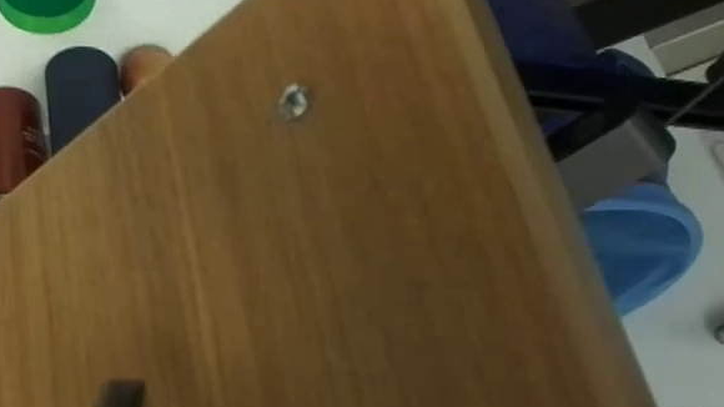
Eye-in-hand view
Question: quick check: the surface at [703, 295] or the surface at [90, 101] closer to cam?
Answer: the surface at [90, 101]

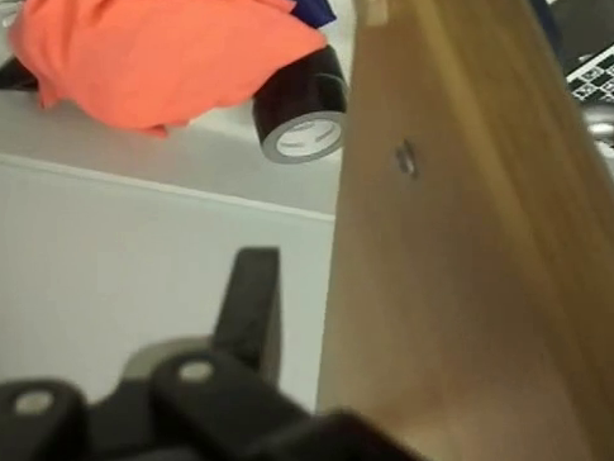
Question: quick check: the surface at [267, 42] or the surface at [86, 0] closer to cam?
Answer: the surface at [86, 0]

